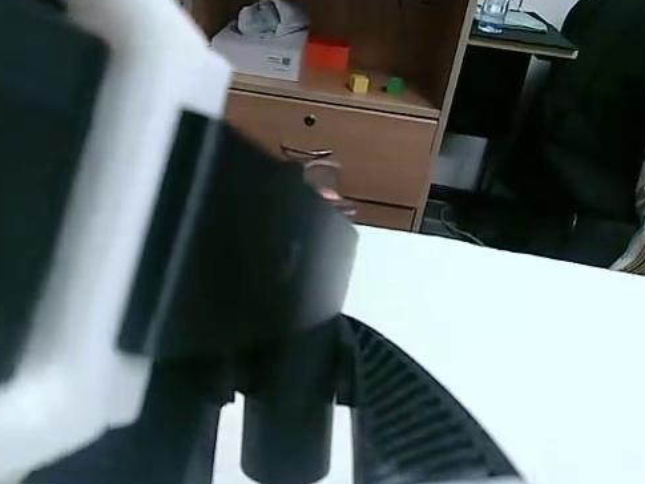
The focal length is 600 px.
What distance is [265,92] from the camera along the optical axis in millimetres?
1033

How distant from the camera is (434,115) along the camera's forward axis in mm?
1024

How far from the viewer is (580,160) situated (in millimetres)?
1460

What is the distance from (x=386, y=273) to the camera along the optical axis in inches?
15.69

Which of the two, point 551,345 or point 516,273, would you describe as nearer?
point 551,345

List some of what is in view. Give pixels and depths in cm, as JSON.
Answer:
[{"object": "wooden cabinet", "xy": [329, 119], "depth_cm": 103.8}, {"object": "black sleeve", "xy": [290, 430], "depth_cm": 12.4}]

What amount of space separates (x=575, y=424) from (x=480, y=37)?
45.13 inches

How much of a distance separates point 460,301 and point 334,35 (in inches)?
37.67

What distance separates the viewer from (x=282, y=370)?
0.120 m

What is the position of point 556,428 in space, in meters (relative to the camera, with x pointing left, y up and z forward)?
(-0.113, -0.090, 0.299)

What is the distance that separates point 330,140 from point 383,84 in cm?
18.0

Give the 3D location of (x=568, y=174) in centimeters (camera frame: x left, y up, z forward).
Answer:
(-56.7, 15.6, 141.8)

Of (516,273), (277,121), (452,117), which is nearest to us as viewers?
(516,273)

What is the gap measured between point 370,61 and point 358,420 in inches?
47.29

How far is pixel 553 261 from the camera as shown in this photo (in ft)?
1.431

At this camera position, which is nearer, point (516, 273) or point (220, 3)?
point (516, 273)

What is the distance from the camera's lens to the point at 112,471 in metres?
0.082

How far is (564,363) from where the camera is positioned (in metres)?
0.342
